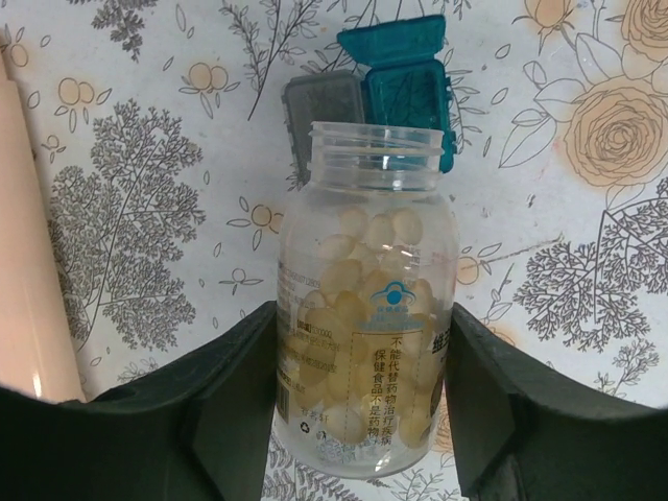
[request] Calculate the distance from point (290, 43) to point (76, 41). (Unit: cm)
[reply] It's about 9.0 centimeters.
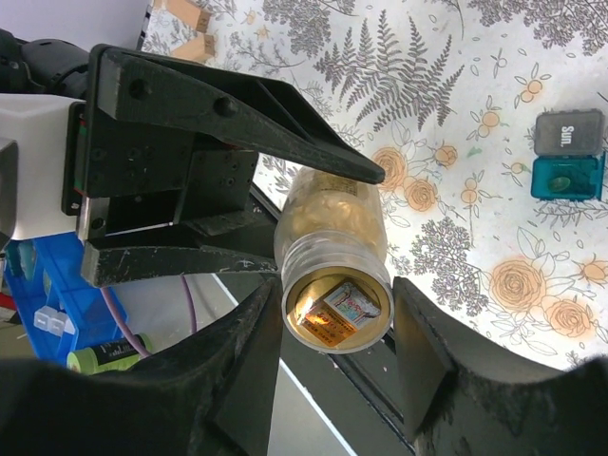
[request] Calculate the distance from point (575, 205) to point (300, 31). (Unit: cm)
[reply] It's about 31.1 centimeters.
